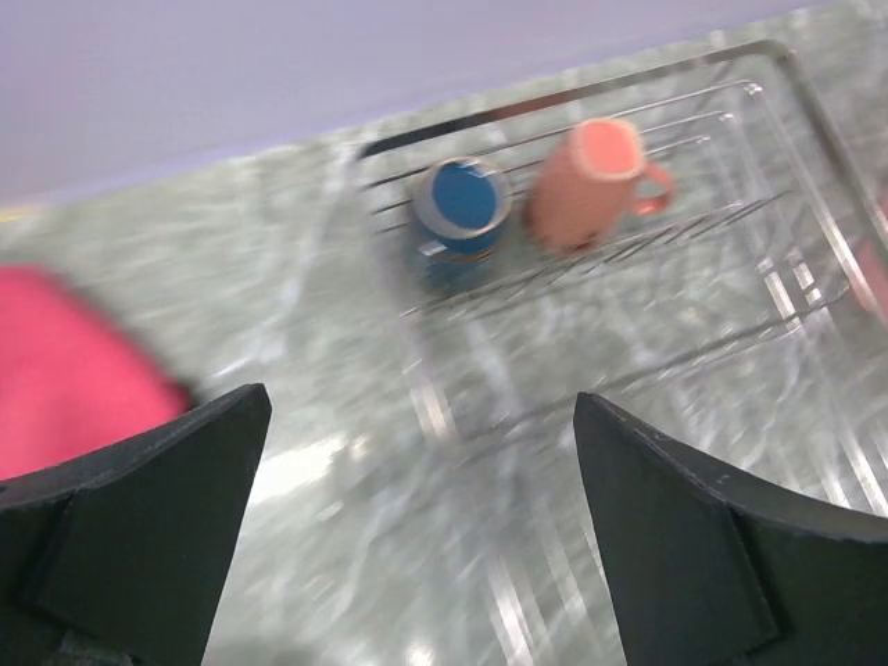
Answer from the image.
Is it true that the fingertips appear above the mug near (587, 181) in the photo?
no
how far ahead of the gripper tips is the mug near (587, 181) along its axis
192 mm
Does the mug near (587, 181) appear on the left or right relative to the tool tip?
right
